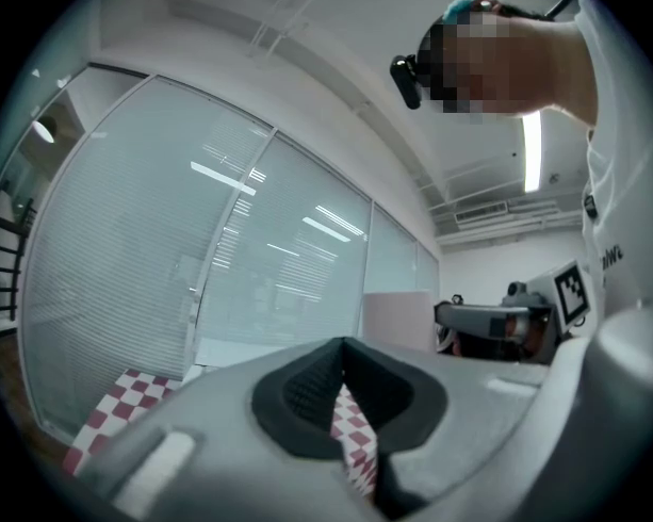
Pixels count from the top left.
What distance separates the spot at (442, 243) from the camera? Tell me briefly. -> 2.93 metres from the camera.
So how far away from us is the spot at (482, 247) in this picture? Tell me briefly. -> 2.53 metres.
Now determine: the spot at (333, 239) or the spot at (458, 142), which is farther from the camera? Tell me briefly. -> The spot at (458, 142) is farther.
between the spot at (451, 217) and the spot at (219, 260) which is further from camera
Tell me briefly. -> That would be the spot at (451, 217).
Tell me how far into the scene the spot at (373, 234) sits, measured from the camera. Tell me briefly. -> Roughly 1.66 metres.
